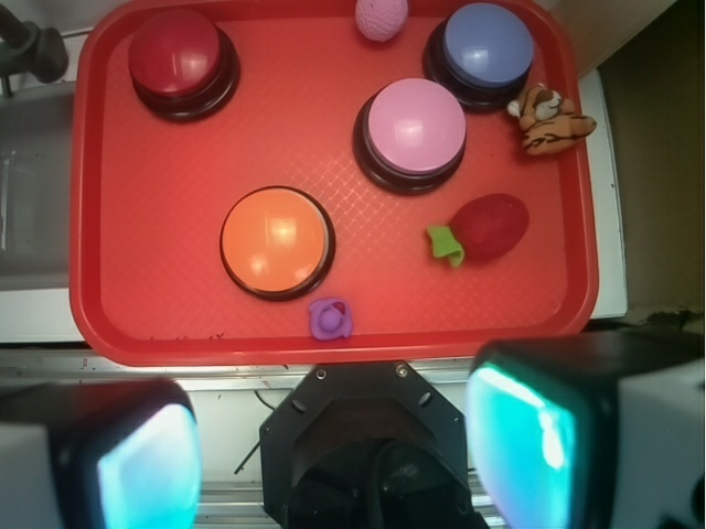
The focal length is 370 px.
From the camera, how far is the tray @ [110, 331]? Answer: 27.4 cm
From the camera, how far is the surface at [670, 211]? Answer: 25.1 cm
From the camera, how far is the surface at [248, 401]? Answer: 28.3 cm
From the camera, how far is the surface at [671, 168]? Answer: 24.6 cm
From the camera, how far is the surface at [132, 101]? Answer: 29.0 cm
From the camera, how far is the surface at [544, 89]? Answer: 26.6 cm
